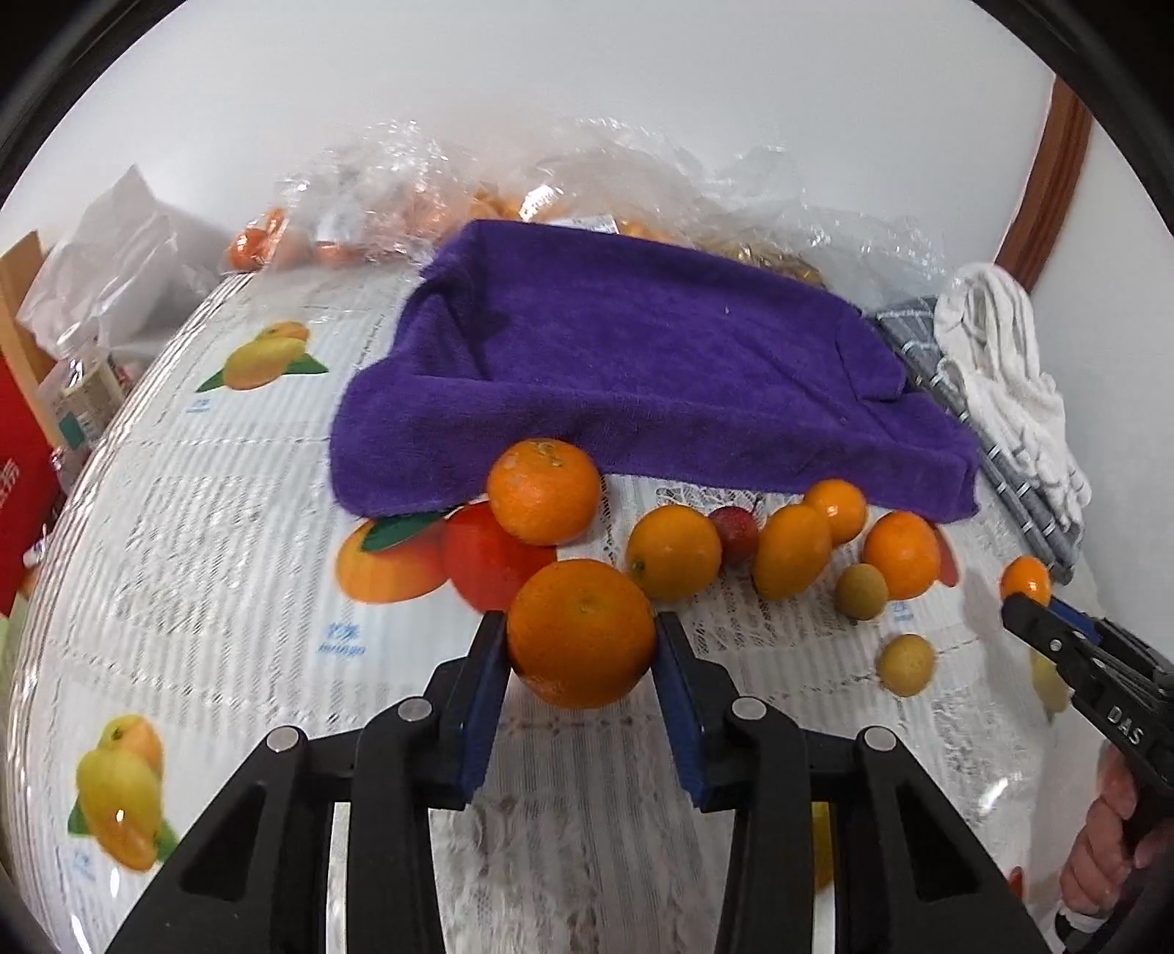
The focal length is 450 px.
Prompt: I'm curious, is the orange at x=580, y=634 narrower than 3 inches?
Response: Yes.

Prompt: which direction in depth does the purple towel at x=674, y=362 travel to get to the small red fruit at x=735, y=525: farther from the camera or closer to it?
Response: closer

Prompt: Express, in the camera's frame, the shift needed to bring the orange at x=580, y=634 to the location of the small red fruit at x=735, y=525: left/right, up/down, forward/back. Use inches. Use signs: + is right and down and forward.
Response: [2.4, -0.9, 2.6]

